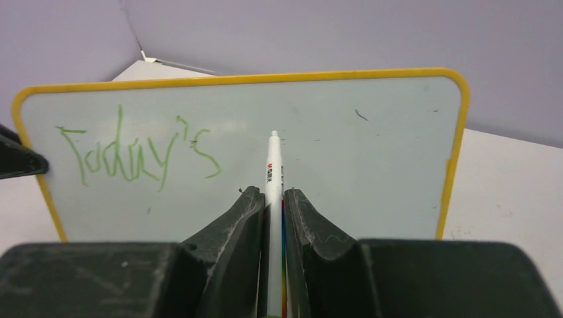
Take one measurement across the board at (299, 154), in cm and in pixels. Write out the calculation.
Actual size ≈ 33.6 cm
Opposite edges: (45, 157), (458, 153)
Size in the image = sqrt((458 - 45)^2 + (157 - 153)^2) = 413 px
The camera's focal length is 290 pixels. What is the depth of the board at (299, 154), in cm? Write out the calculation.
Depth = focal length * actual size / size in the image = 290 * 33.6 / 413 = 23.6 cm
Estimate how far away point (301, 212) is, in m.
0.102
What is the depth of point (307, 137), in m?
0.228
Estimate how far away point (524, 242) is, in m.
0.394
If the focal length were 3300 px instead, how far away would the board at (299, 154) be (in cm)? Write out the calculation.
Depth = focal length * actual size / size in the image = 3300 * 33.6 / 413 = 268.5 cm
